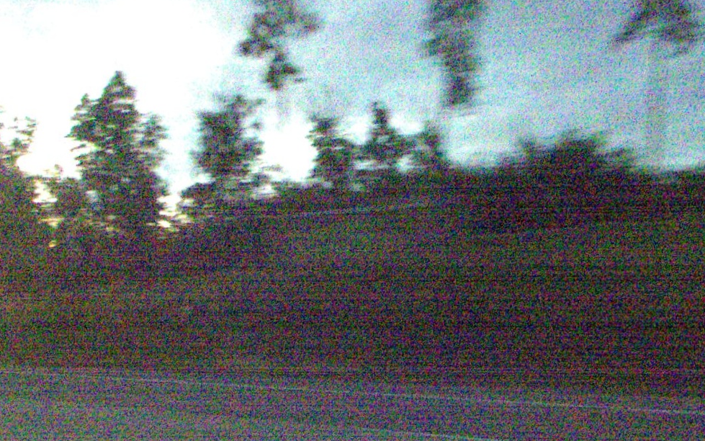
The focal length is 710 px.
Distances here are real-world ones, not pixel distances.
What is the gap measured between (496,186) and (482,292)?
137ft

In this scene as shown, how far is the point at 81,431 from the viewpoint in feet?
27.6

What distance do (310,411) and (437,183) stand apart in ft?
154

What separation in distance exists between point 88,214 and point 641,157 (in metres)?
51.6

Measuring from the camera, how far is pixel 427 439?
8.42 m

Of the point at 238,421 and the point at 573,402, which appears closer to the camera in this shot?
the point at 238,421

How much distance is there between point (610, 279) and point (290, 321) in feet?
30.5

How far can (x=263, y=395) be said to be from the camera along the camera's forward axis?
12780mm

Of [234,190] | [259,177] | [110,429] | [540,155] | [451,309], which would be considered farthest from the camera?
[259,177]

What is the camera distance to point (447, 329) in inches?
777

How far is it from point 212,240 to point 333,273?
138ft

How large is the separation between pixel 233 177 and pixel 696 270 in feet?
207

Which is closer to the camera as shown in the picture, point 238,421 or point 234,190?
point 238,421

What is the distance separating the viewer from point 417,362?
18.7 metres

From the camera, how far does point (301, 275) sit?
24.5 meters

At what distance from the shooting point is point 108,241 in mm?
64726

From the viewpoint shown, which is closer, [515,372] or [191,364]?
[515,372]

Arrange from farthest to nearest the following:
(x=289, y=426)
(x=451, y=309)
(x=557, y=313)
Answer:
(x=451, y=309)
(x=557, y=313)
(x=289, y=426)

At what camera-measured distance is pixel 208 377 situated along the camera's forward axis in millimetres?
16398

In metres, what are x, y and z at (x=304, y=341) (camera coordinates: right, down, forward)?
(-1.44, 3.46, 20.86)

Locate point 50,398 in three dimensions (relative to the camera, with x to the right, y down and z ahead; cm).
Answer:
(-532, 299, 1176)

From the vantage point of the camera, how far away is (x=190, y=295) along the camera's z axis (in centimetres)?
2584

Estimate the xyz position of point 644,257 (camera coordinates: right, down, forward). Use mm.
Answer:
(8653, 1113, 22017)
